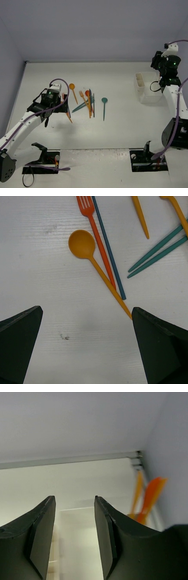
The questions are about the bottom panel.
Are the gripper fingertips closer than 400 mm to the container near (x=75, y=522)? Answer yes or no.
Yes.
